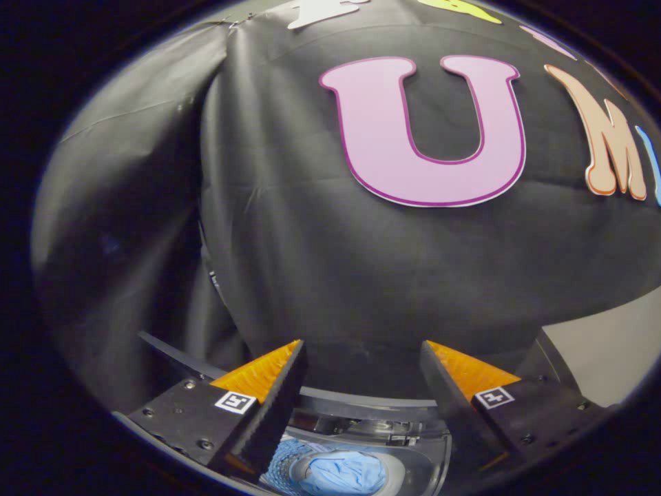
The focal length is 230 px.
**Question:** Tell me the distance between the camera and the spot at pixel (423, 330). Round it.
**Answer:** 10 in

**Question:** Distance to the spot at pixel (360, 316) exceeds distance to the spot at pixel (410, 145) by how much? Round it.
**Answer:** 3 in

**Question:** Range to the spot at pixel (317, 310)? Round it.
**Answer:** 12 in

**Question:** How do the spot at pixel (394, 314) and the spot at pixel (420, 220) compare, which is closer to the camera?
**Answer:** the spot at pixel (420, 220)

**Question:** I want to know how far the spot at pixel (360, 324) is from the camera. Round it.
**Answer:** 11 in

**Question:** Based on this photo, what's the distance between the spot at pixel (410, 145) and the spot at pixel (420, 220)? Round it.
**Answer:** 4 in

**Question:** Please give distance of the spot at pixel (360, 324) from the spot at pixel (423, 330). Round it.
**Answer:** 3 in

**Question:** Measure the spot at pixel (394, 314) to the spot at pixel (317, 310), straight line. Round it.
**Answer:** 4 in

